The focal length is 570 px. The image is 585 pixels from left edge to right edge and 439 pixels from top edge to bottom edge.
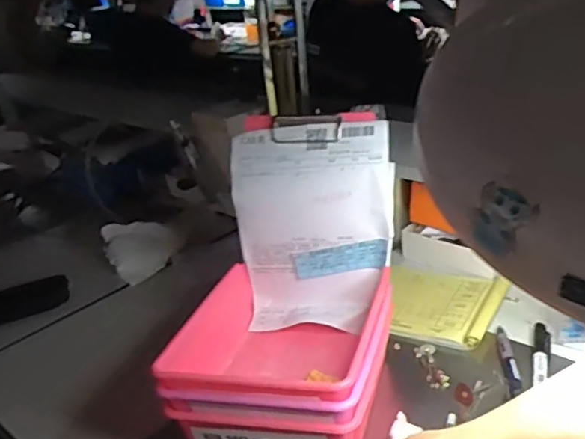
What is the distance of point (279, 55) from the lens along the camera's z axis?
75.6cm

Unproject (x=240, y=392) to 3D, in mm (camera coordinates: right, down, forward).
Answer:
(-36, 121, 399)

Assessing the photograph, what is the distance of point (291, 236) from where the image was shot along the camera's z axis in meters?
0.540

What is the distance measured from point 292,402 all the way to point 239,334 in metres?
0.158

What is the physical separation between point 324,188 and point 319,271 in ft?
0.267

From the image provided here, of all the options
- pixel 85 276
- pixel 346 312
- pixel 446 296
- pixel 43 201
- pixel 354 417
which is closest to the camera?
pixel 354 417

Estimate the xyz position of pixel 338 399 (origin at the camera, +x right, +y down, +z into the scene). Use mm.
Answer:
(32, 124, 382)

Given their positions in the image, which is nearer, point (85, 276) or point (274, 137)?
point (274, 137)

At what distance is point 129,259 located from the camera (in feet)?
2.448

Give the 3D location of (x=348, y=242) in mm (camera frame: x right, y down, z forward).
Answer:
(53, 22, 526)

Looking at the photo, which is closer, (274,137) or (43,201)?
(274,137)

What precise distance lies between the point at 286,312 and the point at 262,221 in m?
0.093

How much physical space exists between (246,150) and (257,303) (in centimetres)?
15.2

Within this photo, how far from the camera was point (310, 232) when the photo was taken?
0.533 metres

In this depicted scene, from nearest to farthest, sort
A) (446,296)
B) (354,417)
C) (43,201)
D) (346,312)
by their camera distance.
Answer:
1. (354,417)
2. (346,312)
3. (446,296)
4. (43,201)

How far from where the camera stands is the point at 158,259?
2.557 feet

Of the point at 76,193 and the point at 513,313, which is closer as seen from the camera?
the point at 513,313

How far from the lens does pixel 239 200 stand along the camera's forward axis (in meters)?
0.548

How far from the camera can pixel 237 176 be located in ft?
1.798

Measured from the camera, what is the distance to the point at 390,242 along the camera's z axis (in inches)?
20.20

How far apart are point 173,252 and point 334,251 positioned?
1.069 ft

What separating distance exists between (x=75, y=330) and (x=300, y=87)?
0.420m

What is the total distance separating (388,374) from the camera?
0.549 metres
